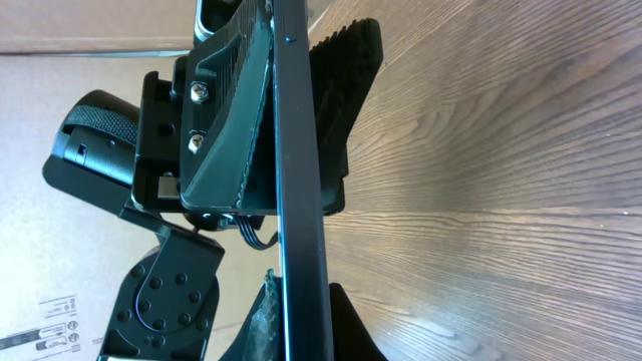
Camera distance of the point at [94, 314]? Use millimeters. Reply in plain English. The point at [94, 314] lies at roughly 714 mm from the camera.
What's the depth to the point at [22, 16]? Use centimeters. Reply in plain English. The point at [22, 16] lies at roughly 58.3 cm from the camera.
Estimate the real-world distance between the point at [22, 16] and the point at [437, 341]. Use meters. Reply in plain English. The Euclidean distance from the point at [22, 16] to the point at [437, 341] measures 0.882 m.
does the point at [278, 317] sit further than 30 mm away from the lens Yes.
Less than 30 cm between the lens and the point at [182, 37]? No.
